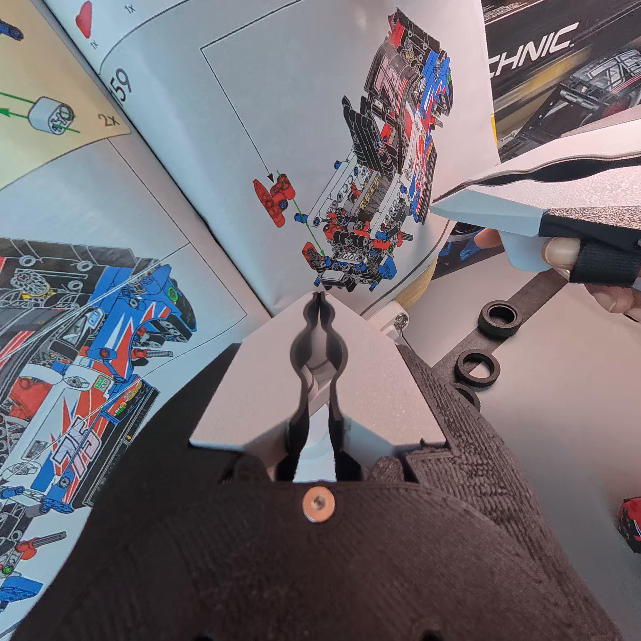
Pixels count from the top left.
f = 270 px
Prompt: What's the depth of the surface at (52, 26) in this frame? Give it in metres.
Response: approximately 0.086 m

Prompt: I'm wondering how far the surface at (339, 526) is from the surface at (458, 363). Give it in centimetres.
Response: approximately 30.0 cm

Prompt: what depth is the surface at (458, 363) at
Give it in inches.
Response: approximately 12.0 in

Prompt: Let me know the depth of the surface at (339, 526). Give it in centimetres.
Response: approximately 4.7 cm

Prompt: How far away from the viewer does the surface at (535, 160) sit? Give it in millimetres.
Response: approximately 143 mm

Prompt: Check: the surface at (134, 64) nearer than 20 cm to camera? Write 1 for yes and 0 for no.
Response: 1

